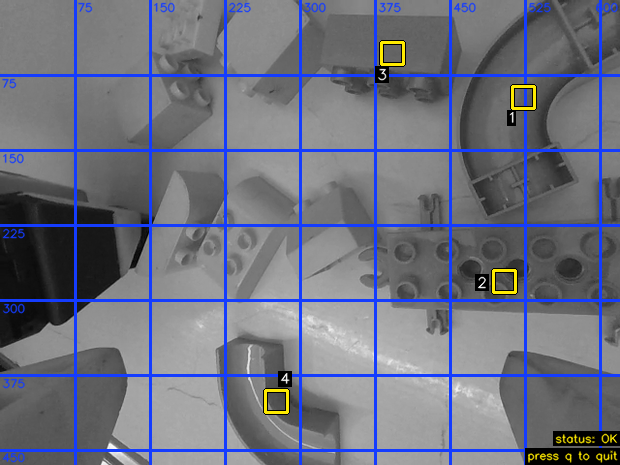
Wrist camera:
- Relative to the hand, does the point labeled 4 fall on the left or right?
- left
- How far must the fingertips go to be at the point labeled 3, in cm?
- roughly 11.2 centimeters
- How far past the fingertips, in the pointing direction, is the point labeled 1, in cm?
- roughly 7.6 centimeters
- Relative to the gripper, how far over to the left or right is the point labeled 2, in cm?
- right: 7.0 centimeters
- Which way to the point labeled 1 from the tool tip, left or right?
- right
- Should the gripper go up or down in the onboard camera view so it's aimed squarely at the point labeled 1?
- up
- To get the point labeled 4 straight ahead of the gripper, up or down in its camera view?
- down
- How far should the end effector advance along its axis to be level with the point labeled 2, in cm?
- roughly 4.7 centimeters
